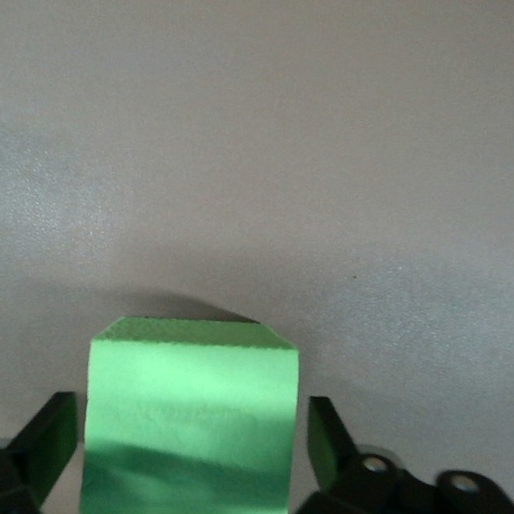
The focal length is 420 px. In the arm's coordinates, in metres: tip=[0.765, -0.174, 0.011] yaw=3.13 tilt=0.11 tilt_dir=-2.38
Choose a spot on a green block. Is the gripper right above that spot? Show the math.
Green block: pixel (191, 429)
Where the gripper would land: (192, 418)
Offset right in the image ~ 0.000 m
Offset up in the image ~ 0.015 m (as if seen from straight overhead; perspective puts the point's pixel below the landing spot)
Image right, in the arm's axes = (cos(yaw), sin(yaw)) = (cos(3.13), sin(3.13)) = (-1.000, 0.012)
Image up, in the arm's axes = (-sin(yaw), cos(yaw)) = (-0.012, -1.000)
Move = offset right * image right + offset up * image up = 0.000 * (-1.000, 0.012) + 0.015 * (-0.012, -1.000) = (0.000, -0.015) m
Goal = tip + move = (0.765, -0.174) + (0.000, -0.015) = (0.765, -0.189) m
Length of the move = sqrt(0.000**2 + (-0.015)**2) = 0.015 m
Lined up (within 0.02 m)? 0.015 < 0.02, so yes
